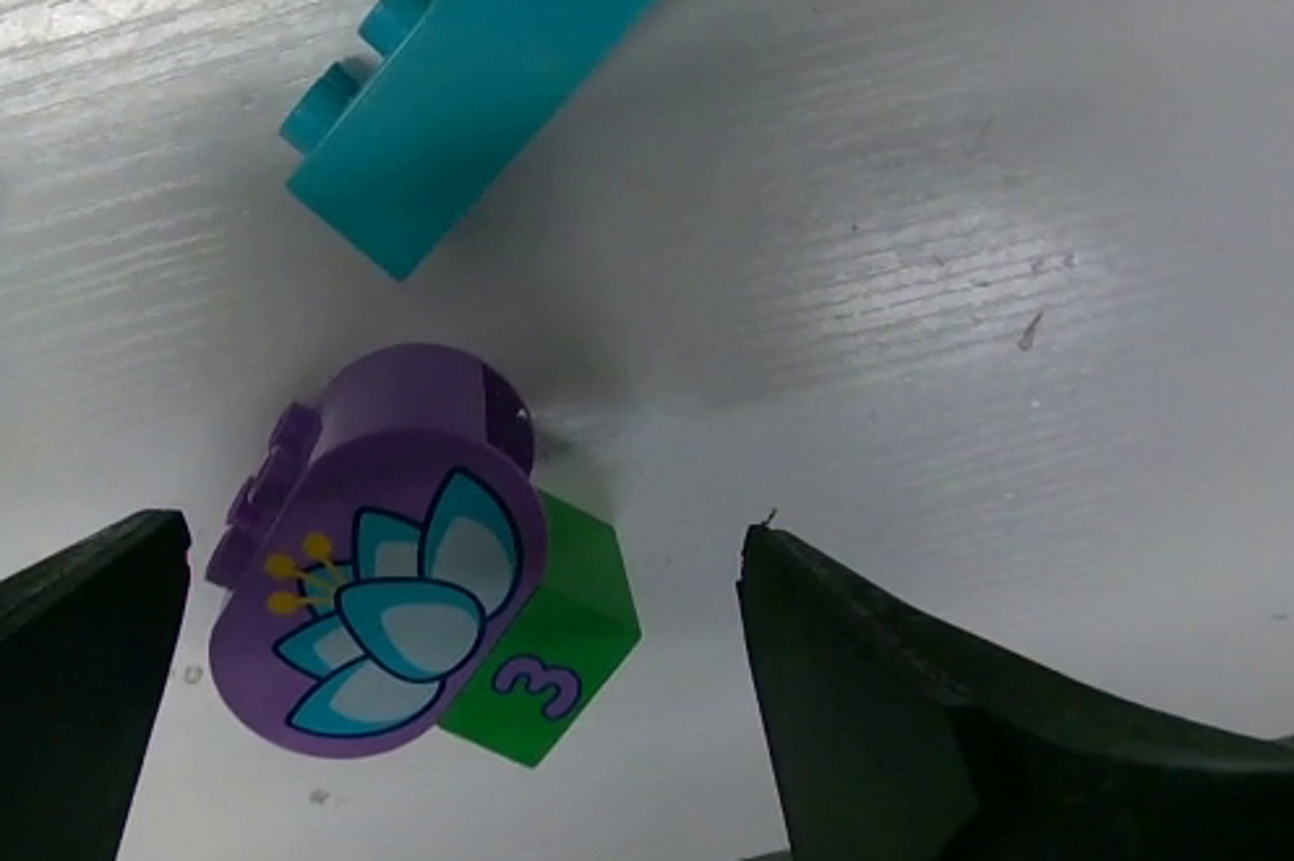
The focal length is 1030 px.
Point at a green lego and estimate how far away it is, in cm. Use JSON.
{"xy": [570, 635], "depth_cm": 15.8}
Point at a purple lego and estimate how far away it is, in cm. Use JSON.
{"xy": [379, 557], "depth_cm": 14.9}
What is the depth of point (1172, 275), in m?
0.168
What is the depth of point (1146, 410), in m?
0.178
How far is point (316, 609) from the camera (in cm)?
15.3
